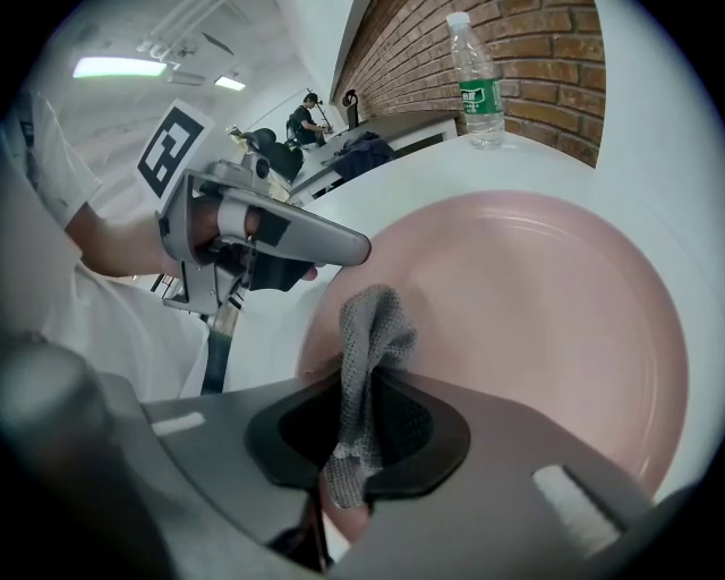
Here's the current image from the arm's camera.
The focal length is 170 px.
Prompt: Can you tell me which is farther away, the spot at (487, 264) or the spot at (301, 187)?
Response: The spot at (301, 187).

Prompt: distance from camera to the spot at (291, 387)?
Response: About 7.0 cm.

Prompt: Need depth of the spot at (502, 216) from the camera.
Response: About 11.4 cm.

